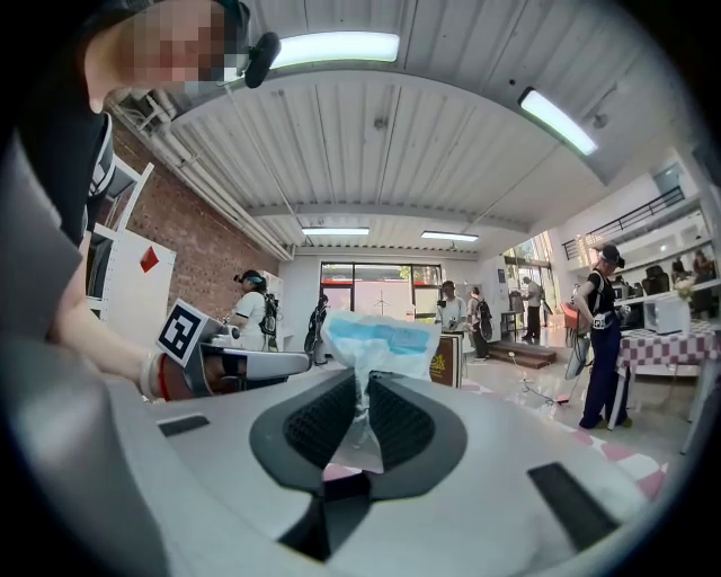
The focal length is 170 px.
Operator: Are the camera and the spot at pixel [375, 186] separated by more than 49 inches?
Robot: yep
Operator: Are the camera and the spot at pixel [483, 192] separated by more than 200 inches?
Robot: nope
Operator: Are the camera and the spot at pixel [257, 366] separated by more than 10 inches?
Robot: nope
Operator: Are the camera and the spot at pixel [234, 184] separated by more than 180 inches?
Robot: nope
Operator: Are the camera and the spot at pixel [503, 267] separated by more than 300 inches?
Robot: nope
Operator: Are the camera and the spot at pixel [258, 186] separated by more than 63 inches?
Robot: yep
